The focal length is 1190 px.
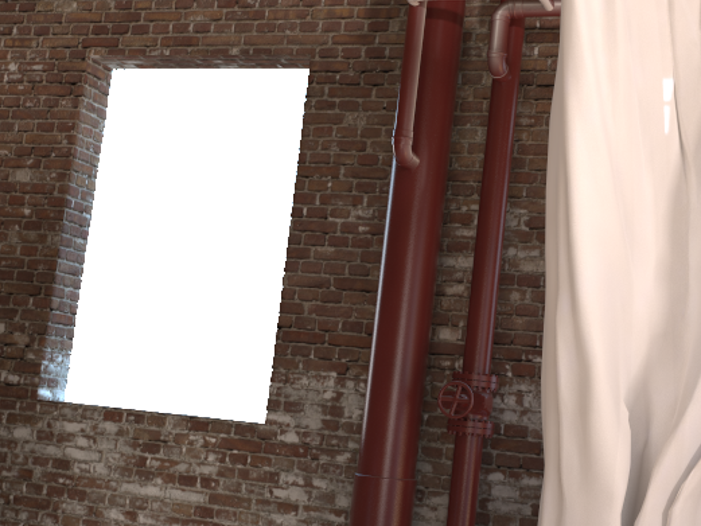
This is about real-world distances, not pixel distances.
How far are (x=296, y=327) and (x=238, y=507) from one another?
88cm

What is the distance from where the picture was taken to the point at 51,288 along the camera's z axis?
245 inches

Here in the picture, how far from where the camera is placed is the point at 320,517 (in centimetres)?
545

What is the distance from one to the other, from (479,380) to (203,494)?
155 cm

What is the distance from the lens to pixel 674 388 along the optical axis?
5.20 feet

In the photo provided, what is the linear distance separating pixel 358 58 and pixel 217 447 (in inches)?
78.1

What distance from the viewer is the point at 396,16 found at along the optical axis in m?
5.71

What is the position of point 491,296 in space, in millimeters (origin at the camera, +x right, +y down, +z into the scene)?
(610, 145, 5070)

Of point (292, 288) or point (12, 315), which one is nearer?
point (292, 288)

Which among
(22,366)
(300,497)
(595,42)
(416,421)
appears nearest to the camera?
(595,42)

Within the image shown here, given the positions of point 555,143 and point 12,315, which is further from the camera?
point 12,315

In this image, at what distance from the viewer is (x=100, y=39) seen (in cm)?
636

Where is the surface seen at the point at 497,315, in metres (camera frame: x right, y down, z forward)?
(0.66, 0.24, 5.29)

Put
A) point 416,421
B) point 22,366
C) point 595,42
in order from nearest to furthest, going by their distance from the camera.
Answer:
point 595,42, point 416,421, point 22,366

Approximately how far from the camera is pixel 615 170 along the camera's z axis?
160 cm

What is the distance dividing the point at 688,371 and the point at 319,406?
408 cm

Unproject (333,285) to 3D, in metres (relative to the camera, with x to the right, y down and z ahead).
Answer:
(-0.08, 0.11, 5.62)

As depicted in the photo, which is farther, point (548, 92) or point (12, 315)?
point (12, 315)

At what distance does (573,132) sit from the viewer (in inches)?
62.6

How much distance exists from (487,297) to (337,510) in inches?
48.3

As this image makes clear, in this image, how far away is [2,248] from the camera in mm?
6383

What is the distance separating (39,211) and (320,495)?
7.14ft

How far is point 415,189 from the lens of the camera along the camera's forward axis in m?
5.20
